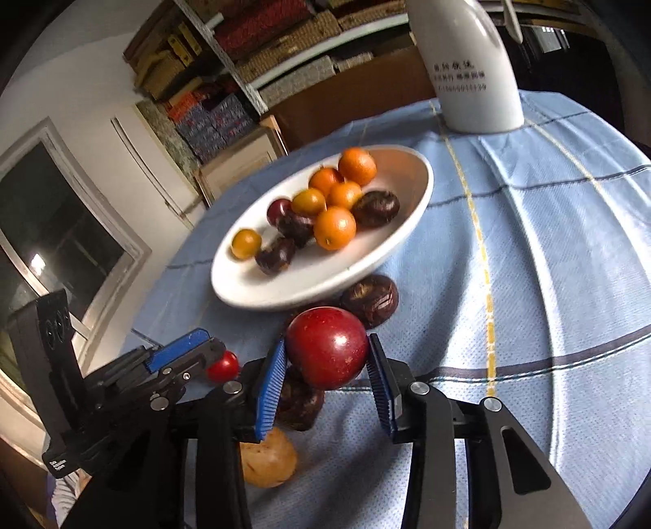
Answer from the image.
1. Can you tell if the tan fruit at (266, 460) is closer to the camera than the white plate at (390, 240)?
yep
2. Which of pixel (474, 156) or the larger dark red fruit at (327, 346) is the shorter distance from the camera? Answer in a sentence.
It looks like the larger dark red fruit at (327, 346) is nearer.
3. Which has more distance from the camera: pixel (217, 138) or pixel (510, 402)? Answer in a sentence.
I think pixel (217, 138).
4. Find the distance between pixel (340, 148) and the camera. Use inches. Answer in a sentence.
It's about 17.8 in away.
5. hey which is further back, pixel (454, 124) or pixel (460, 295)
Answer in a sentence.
That's pixel (454, 124).
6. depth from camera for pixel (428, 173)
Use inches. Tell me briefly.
About 7.4 in from the camera.
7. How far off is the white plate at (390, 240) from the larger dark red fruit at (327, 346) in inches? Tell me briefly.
About 3.3 in apart.
